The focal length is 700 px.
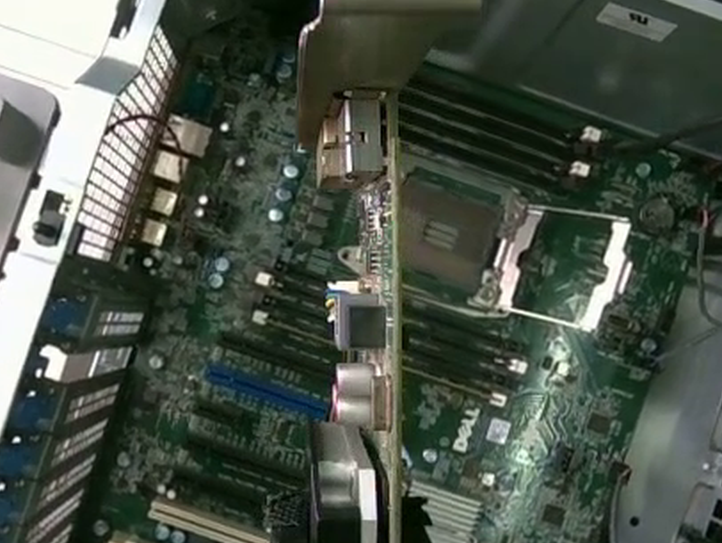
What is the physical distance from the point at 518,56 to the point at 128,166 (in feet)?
0.681

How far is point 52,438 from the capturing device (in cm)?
28.2

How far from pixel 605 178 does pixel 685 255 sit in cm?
6.5

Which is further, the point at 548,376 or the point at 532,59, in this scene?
the point at 548,376

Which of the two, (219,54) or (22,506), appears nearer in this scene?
(22,506)

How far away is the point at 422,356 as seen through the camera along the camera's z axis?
40.1cm

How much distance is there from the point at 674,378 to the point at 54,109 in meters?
0.402

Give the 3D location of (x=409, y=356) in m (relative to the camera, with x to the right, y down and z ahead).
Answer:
(0.027, 0.049, 0.401)

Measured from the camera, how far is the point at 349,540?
0.119 metres

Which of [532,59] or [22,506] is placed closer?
[22,506]

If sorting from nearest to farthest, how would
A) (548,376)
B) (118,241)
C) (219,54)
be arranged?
(118,241)
(219,54)
(548,376)

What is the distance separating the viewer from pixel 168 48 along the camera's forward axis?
341 mm

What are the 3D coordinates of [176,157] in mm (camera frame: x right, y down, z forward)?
(-98, -60, 369)

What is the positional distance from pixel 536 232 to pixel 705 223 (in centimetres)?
9.3

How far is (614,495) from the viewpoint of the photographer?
1.247 ft

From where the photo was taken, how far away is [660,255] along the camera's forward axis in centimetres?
41.9

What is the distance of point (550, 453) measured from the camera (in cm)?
40.5

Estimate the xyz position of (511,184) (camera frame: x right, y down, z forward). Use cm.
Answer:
(8.5, -4.9, 41.3)

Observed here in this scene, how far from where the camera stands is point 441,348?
1.320 feet

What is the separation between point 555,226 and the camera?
0.414m

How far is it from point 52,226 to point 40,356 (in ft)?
0.219

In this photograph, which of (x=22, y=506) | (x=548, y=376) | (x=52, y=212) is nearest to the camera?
(x=52, y=212)

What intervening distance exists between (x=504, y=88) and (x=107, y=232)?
23.6 centimetres
